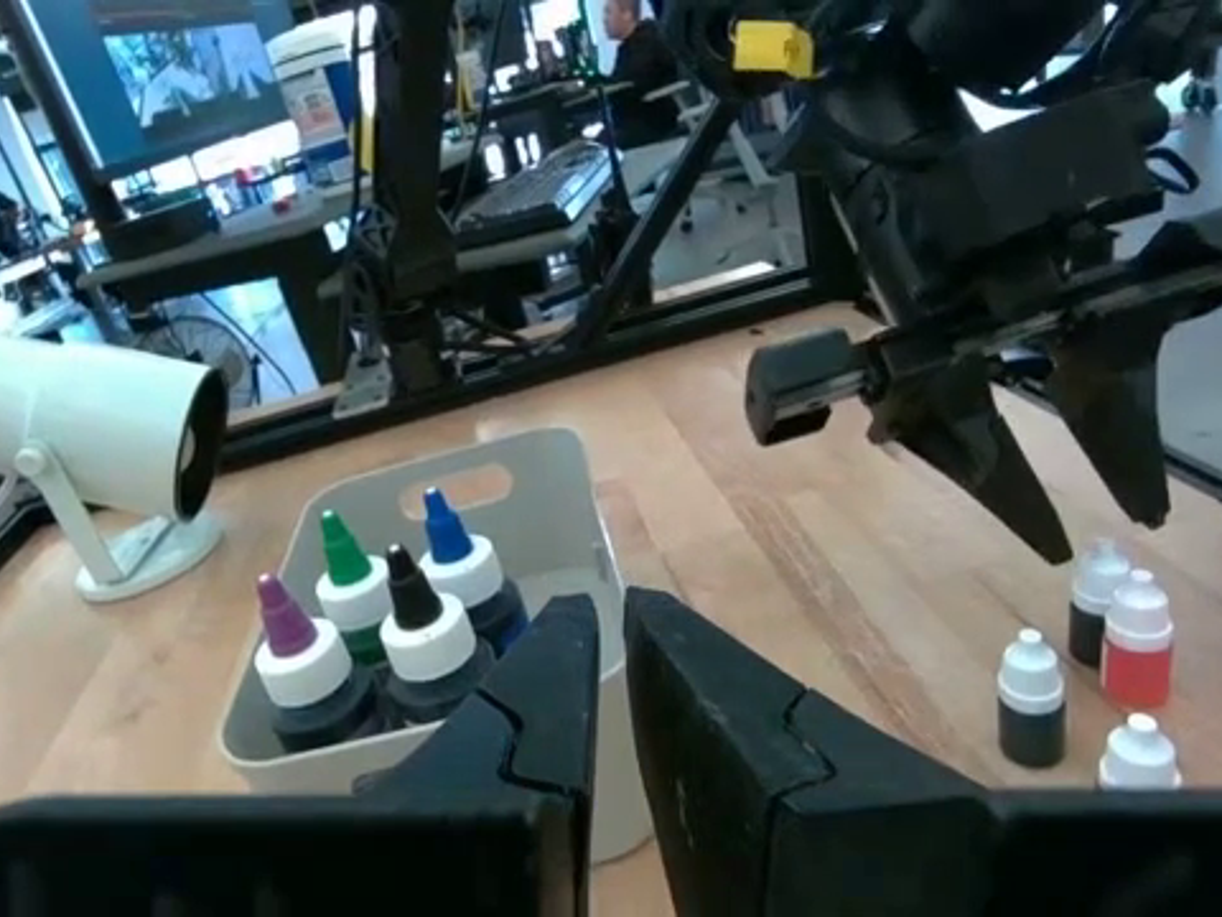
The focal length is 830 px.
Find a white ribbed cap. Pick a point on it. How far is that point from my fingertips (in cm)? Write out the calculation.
Where the fingertips would meet: at (599, 612), depth ~ 11.0 cm
White ribbed cap: at (1141, 755), depth ~ 21.3 cm
Ahead = object depth - fingertip depth = 21.3 - 11.0 = 10.3 cm
Right of the fingertips ~ 15.2 cm
Down from the fingertips ~ 5.6 cm
Straight-line distance = sqrt(ahead**2 + right**2 + down**2) = sqrt(10.3**2 + 15.2**2 + 5.6**2) = 19.2 cm
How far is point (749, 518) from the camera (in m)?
0.44
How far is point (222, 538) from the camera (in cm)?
59.2
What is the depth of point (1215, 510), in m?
0.35
